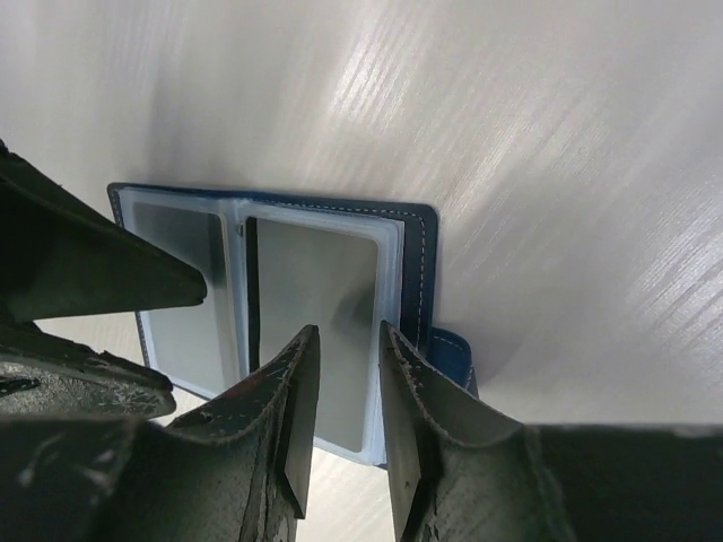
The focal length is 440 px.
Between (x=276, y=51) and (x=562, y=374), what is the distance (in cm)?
13.7

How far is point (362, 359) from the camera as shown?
0.157 meters

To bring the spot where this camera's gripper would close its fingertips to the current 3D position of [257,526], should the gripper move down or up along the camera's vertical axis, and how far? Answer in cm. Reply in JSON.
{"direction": "down", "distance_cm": 1.7}

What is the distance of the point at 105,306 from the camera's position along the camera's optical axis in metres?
0.170

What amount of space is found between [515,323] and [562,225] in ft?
0.104

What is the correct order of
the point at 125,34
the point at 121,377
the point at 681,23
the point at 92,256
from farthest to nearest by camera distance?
the point at 125,34
the point at 92,256
the point at 121,377
the point at 681,23

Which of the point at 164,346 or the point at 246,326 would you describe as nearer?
the point at 246,326

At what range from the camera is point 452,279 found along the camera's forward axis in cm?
13.8

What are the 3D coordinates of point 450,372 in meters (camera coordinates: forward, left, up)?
(0.140, -0.028, -0.031)

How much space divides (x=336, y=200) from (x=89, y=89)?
13.8 cm

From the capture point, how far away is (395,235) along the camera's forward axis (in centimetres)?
13.9

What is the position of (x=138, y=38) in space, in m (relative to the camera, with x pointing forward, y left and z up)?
(0.176, 0.090, 0.095)

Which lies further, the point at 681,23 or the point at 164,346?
the point at 164,346

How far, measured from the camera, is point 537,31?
109mm

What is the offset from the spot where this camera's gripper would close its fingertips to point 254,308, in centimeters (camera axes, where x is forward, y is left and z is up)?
(2.6, 3.8, 0.7)

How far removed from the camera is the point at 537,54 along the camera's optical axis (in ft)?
0.362

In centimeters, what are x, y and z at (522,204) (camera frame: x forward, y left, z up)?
(12.2, -4.5, 1.9)

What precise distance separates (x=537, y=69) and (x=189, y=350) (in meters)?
0.184

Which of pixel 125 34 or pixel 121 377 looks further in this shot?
pixel 125 34

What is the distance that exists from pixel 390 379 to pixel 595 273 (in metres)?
0.062

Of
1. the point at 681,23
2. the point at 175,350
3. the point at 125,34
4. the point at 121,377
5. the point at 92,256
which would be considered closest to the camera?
the point at 681,23

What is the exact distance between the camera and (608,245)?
0.114m

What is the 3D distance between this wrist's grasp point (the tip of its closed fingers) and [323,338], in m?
0.017

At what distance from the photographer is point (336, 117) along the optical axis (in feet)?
0.468

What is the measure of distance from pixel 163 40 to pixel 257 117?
0.054m

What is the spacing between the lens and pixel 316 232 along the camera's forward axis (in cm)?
15.1

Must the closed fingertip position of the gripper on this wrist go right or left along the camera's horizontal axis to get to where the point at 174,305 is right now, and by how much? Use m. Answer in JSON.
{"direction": "left", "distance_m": 0.070}
